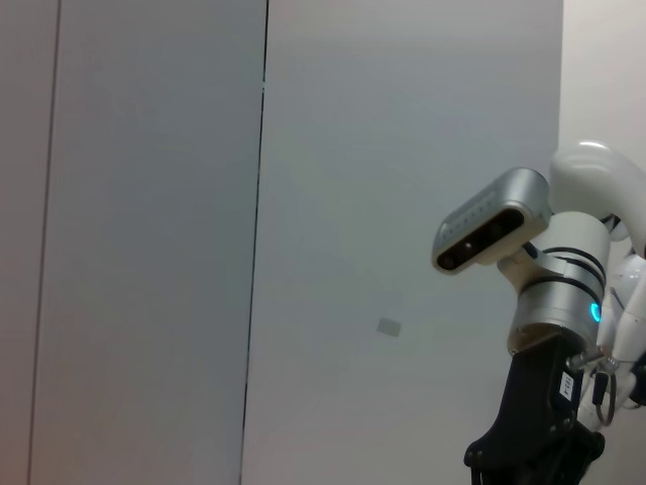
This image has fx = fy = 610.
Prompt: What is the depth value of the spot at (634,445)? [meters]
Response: Its depth is about 2.351 meters.

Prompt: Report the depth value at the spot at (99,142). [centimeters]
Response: The camera is 54.0 centimeters from the spot at (99,142).

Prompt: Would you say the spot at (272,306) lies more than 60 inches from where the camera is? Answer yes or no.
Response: no

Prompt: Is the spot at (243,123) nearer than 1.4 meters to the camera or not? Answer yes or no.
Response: yes

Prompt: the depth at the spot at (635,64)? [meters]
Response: The depth is 2.506 meters.

